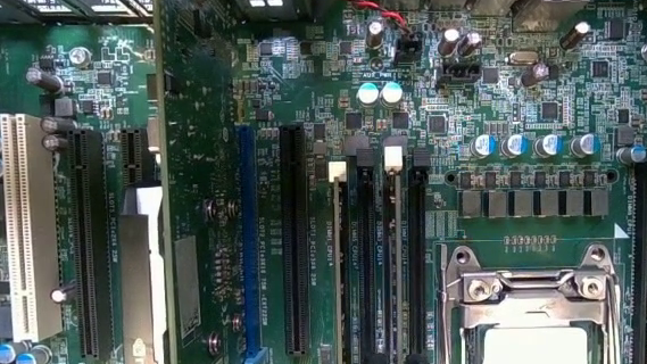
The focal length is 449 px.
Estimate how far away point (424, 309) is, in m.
0.182
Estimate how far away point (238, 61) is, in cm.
17.8
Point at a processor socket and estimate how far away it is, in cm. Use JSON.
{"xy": [532, 340], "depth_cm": 17.9}
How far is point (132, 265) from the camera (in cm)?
11.3
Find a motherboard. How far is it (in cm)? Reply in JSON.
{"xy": [206, 123], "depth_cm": 13.6}
